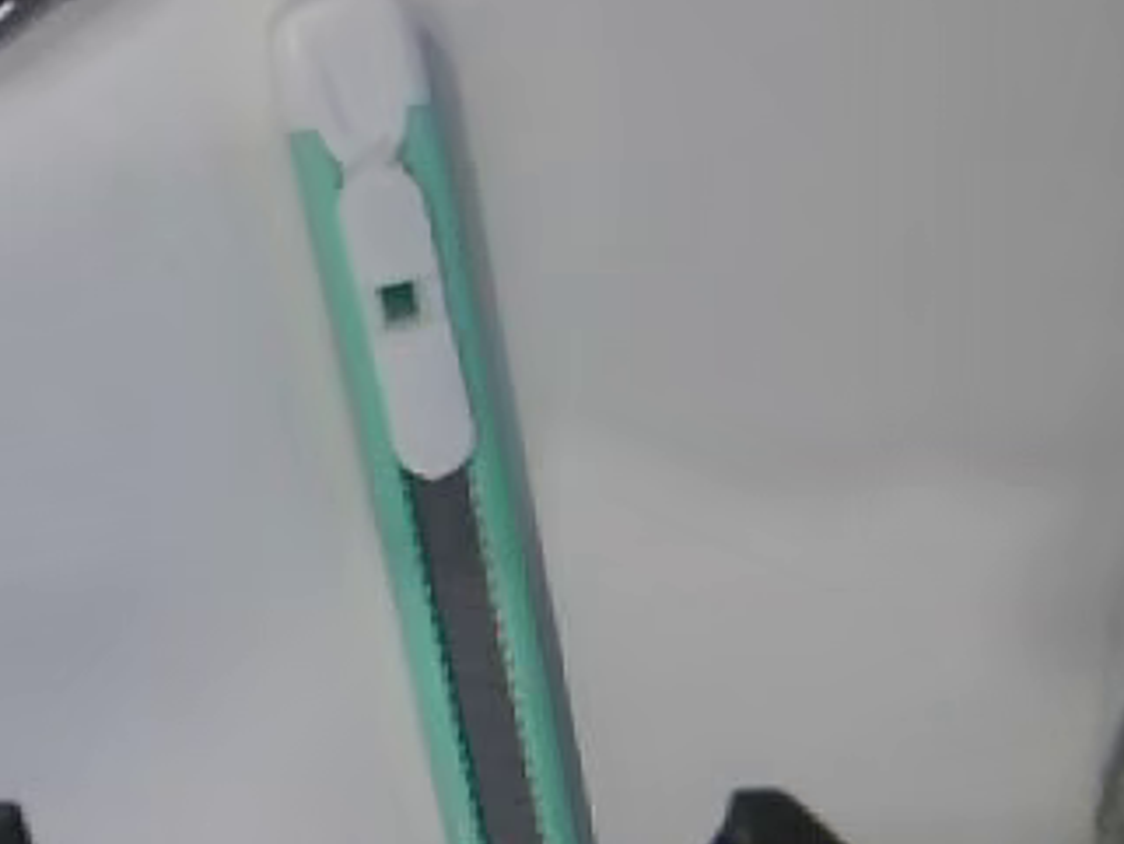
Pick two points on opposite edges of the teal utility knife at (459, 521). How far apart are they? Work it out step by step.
Physical span ≈ 1.6 cm
Edges: (382, 539), (522, 507)
Apparent span = √((522 - 382)² + (539 - 507)²) = 144 px
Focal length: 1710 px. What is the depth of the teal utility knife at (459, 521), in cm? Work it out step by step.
Depth = focal length · physical span / apparent span = 1710 · 1.6 / 144 = 19.0 cm
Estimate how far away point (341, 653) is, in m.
0.202
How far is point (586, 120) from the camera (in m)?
0.190
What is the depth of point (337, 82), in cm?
17.9
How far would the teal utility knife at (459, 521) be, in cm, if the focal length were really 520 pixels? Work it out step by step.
Depth = focal length · physical span / apparent span = 520 · 1.6 / 144 = 5.8 cm
